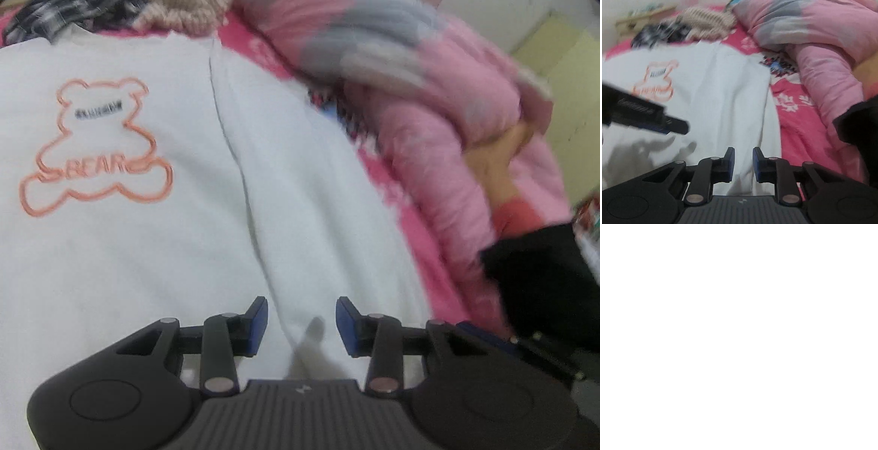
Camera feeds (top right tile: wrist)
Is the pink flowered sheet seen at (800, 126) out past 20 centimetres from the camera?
Yes
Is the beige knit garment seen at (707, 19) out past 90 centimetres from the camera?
No
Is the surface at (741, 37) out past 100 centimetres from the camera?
No
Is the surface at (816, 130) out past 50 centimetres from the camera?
No
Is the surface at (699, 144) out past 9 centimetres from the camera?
Yes
